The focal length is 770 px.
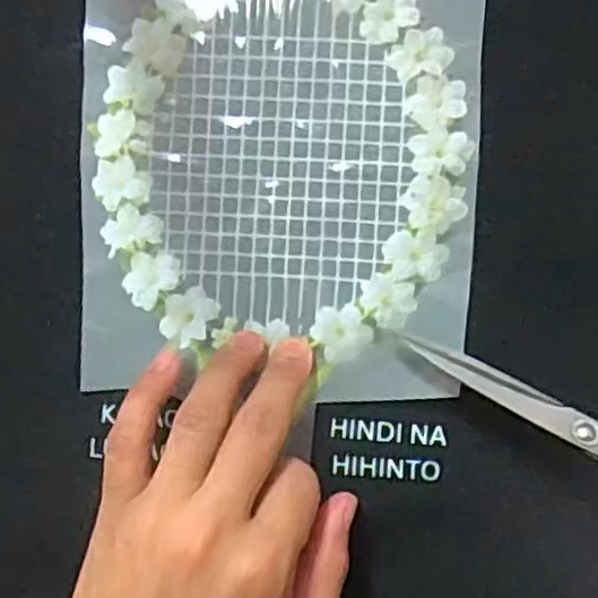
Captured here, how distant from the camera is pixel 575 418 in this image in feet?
0.942

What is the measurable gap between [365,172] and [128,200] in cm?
10.2

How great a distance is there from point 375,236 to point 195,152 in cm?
8.5

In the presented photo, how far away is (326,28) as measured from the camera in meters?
0.329

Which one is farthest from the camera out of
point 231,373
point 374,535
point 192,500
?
point 374,535

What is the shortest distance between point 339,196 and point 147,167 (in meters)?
0.083

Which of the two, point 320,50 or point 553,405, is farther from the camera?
point 320,50

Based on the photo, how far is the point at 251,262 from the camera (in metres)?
0.332

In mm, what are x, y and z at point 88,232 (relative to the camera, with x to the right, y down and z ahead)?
(-91, -29, 338)

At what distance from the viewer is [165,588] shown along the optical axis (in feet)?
0.877

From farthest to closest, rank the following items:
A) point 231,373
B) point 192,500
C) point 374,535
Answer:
point 374,535, point 231,373, point 192,500

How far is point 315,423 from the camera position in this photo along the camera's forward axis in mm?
329

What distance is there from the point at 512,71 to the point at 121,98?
0.164 meters

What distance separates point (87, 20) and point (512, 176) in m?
0.192

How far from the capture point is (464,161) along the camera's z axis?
1.061 feet

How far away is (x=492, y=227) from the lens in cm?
32.4

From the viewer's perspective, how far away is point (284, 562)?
273mm

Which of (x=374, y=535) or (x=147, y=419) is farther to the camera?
(x=374, y=535)

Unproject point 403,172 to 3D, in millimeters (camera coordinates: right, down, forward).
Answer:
(44, -53, 325)

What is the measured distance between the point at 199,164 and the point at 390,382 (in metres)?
0.123

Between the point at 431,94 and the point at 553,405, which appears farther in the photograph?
the point at 431,94

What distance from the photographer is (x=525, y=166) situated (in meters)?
0.325

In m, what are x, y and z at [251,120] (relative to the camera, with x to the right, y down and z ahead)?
(-0.020, -0.075, 0.332)
